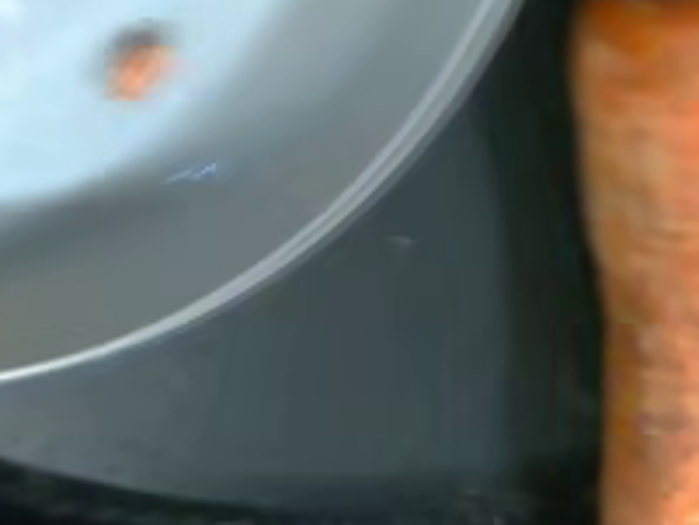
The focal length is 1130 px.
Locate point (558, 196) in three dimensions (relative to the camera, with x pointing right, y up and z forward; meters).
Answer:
(0.034, 0.011, 0.185)

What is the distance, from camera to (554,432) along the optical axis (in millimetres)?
216

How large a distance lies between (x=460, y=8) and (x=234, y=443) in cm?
10.1

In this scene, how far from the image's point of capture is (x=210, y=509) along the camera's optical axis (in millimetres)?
222

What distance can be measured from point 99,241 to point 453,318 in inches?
2.46

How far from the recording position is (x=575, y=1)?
0.540 ft

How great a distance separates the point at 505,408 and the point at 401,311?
32 millimetres

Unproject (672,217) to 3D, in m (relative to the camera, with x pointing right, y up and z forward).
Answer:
(0.044, 0.006, 0.155)

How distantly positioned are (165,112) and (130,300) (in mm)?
31

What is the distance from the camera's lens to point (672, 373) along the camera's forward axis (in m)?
0.175

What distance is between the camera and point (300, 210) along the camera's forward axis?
16.8 centimetres

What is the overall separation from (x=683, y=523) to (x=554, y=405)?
31mm

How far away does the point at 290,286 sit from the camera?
0.191 meters

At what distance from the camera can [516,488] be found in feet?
0.735

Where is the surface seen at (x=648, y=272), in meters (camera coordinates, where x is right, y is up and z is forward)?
(0.043, -0.002, 0.164)

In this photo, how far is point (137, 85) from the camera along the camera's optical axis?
165 millimetres

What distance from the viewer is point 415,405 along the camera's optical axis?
0.209 meters

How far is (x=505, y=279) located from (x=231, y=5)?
68 millimetres
